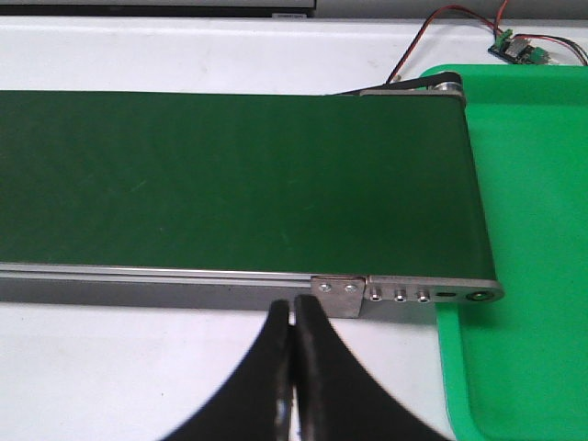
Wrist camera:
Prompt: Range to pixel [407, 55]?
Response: 45.5 cm.

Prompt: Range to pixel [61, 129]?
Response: 34.0 cm.

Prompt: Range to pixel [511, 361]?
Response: 30.9 cm.

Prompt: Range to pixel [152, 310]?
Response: 33.8 cm.

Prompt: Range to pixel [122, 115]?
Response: 34.6 cm.

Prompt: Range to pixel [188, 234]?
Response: 29.2 cm.

